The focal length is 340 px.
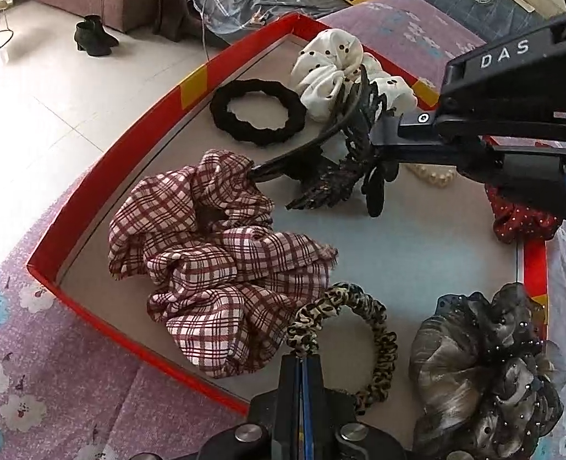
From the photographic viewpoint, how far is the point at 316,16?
1.083 meters

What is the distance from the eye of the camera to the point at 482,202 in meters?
0.238

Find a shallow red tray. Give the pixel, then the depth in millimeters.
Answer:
(94,179), 129 millimeters

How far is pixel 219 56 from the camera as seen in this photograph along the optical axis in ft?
0.604

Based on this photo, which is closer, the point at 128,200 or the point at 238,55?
the point at 128,200

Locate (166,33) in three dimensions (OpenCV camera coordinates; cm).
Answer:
(-59.9, -102.5, 145.4)

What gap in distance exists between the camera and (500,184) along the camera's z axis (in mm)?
147

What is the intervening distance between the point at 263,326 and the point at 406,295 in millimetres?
91

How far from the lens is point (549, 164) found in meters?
0.122

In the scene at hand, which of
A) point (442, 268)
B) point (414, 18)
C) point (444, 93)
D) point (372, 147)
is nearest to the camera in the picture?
point (444, 93)

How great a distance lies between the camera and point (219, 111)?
18.5cm

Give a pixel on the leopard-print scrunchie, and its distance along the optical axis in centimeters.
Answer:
(348,339), 14.9 centimeters

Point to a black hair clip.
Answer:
(342,157)

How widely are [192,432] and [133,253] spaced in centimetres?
7.6

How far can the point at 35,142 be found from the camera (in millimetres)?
1021

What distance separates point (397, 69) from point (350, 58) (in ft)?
0.184

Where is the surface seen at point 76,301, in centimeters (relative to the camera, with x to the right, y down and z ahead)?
(-8.7, 2.7, 12.1)

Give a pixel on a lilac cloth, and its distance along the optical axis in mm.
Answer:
(28, 388), 102 mm

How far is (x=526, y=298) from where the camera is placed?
14.3 cm

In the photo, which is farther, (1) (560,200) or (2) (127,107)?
(2) (127,107)

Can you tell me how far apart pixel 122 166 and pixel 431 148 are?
0.468 ft
